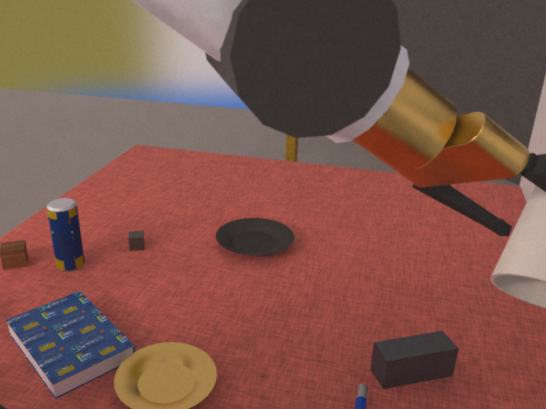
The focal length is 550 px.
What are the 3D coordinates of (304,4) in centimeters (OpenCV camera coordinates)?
(1.7, -11.1, 30.5)

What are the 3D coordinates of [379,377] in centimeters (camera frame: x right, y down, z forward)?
(15.0, 24.5, 79.1)

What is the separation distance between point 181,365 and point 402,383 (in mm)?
318

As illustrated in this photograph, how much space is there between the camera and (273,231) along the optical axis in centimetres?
118.1

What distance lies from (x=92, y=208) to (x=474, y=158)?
1.053m

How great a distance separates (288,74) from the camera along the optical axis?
0.320 m

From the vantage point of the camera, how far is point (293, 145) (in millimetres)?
2082

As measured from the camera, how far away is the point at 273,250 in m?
1.100

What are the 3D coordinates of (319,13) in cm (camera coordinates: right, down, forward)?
(2.6, -10.7, 31.0)

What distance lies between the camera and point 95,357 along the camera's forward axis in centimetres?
77.8

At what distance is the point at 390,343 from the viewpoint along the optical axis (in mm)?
796

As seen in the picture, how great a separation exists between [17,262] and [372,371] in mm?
683

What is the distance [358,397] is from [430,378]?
12.3cm

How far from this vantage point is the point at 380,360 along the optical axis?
782 mm

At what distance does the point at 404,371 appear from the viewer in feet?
2.560

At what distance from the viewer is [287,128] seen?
13.14 inches
